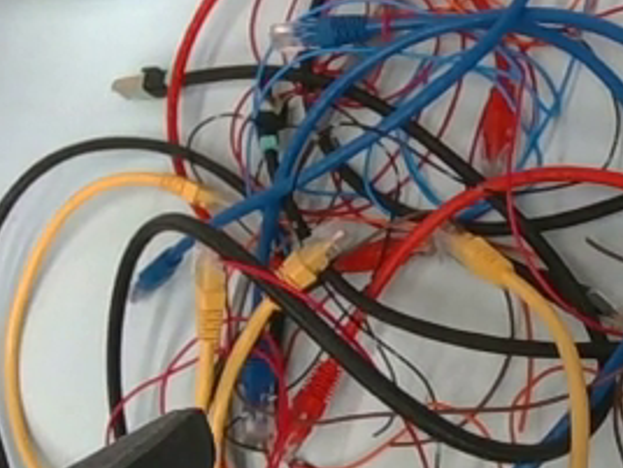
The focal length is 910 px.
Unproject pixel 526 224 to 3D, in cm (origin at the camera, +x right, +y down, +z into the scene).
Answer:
(8.4, -0.4, 35.1)

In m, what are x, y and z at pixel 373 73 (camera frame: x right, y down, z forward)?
(0.029, -0.071, 0.418)

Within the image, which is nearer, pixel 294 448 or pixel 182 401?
pixel 294 448

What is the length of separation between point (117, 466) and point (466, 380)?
10.43 inches

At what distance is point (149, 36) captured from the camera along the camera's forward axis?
1.686 ft

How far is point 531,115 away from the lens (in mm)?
378

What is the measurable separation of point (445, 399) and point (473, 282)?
5.0 centimetres

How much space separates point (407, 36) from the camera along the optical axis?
0.391 m

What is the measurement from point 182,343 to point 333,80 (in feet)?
0.473

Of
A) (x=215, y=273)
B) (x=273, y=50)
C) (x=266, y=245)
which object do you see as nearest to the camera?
(x=215, y=273)

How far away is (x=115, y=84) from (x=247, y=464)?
21.3 cm

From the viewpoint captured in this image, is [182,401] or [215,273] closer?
[215,273]

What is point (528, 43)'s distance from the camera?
1.267 feet

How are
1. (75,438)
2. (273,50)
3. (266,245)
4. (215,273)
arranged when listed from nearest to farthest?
(215,273) < (266,245) < (273,50) < (75,438)

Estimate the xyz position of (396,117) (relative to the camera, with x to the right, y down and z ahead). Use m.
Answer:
(0.034, -0.046, 0.365)

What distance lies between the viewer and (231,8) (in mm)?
487

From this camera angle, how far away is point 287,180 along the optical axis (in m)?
0.380

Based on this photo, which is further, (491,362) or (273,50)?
(273,50)

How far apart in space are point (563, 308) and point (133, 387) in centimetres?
22.7

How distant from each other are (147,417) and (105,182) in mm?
119

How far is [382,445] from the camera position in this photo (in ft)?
1.223

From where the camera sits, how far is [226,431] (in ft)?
1.290

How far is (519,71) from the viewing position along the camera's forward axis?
1.245ft
